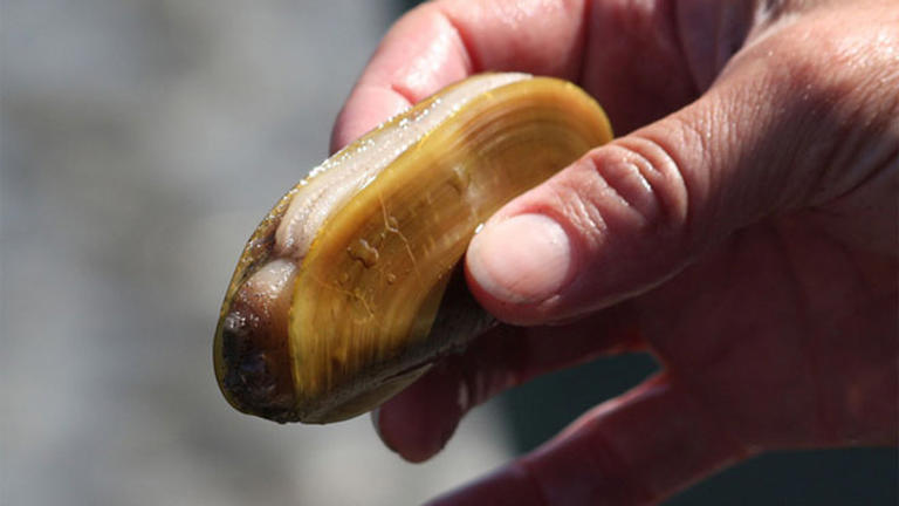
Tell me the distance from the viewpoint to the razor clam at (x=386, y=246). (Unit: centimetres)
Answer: 21.3
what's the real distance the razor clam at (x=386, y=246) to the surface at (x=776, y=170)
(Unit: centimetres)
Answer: 6.8
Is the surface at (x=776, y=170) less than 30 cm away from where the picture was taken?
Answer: Yes
